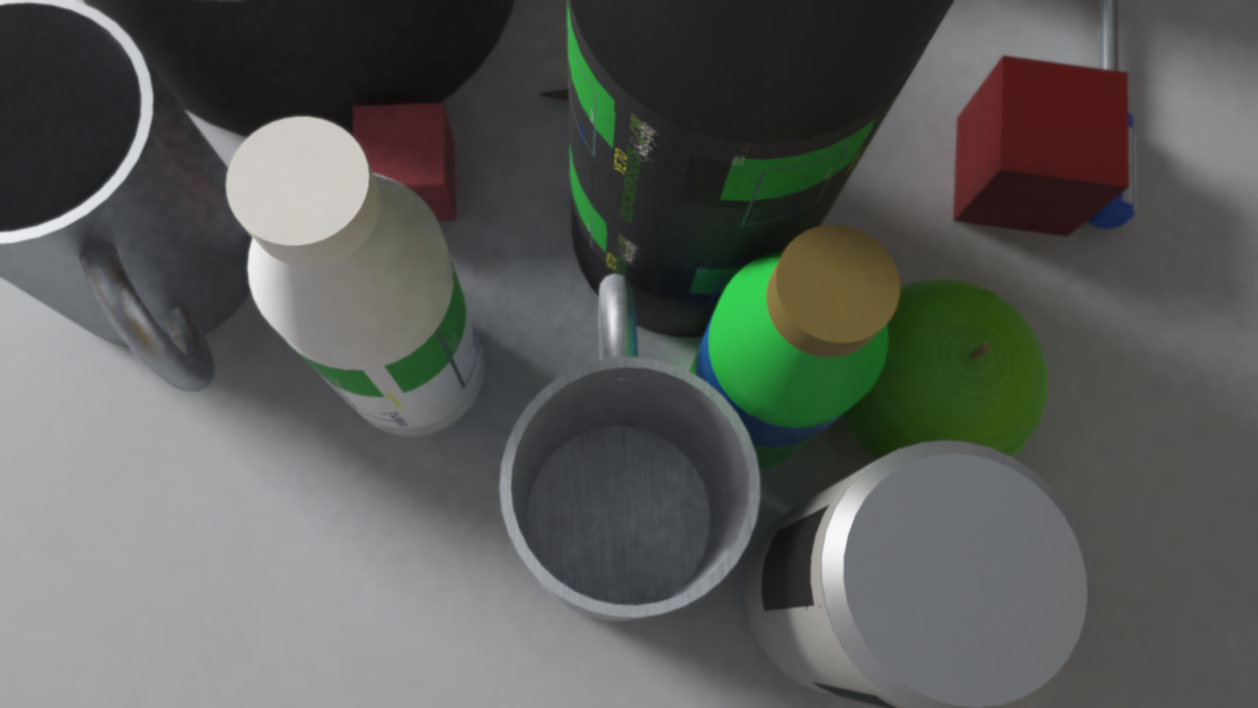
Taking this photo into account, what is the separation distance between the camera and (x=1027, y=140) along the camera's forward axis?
0.352 m

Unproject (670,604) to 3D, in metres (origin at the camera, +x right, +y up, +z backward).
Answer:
(0.011, -0.066, -0.263)

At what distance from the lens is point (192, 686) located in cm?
33.4

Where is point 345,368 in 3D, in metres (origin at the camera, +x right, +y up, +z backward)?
(-0.076, -0.004, -0.268)

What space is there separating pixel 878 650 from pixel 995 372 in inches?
4.60

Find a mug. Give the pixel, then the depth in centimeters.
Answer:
(136,215), 28.5 centimeters

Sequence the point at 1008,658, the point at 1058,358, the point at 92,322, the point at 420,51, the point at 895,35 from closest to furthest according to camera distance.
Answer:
the point at 895,35 → the point at 1008,658 → the point at 92,322 → the point at 420,51 → the point at 1058,358

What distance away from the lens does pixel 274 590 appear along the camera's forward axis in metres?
0.343

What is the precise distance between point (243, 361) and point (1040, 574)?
27.4 cm

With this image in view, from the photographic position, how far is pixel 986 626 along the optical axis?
23.2 centimetres

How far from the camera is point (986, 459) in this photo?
0.795ft

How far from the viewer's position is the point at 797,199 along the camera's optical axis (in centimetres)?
26.2

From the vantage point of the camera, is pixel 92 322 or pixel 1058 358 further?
pixel 1058 358

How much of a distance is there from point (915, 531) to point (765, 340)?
0.196 ft

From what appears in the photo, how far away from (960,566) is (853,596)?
2.7 centimetres

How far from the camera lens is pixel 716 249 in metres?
0.288

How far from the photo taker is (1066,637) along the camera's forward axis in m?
0.232

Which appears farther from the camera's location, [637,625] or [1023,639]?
[637,625]
